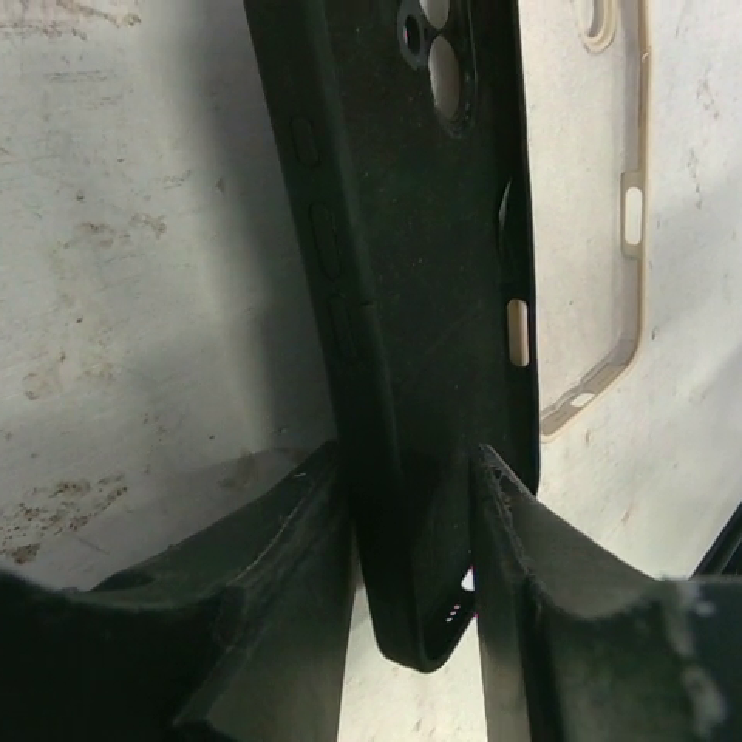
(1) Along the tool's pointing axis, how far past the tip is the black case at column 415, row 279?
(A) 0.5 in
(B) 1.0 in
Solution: A
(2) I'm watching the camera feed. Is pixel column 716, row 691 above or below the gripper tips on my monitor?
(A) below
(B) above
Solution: A
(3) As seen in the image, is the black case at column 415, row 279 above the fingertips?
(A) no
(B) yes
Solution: B
